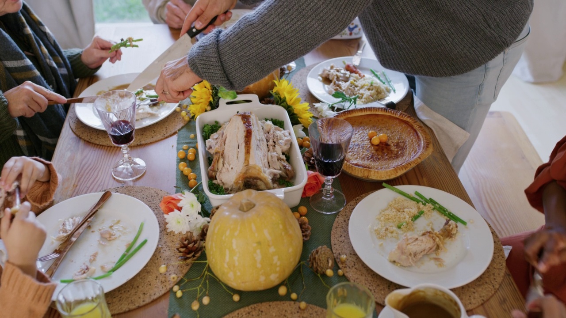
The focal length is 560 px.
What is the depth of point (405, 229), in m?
1.085
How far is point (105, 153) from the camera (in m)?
1.307
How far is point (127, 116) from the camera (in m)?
1.198
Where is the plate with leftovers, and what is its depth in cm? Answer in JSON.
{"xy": [421, 237], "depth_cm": 102.1}
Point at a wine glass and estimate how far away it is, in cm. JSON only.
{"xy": [329, 160], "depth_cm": 109.4}
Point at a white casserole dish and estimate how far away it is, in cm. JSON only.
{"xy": [261, 114], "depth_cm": 132.1}
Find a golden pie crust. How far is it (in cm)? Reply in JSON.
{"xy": [388, 152], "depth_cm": 124.9}
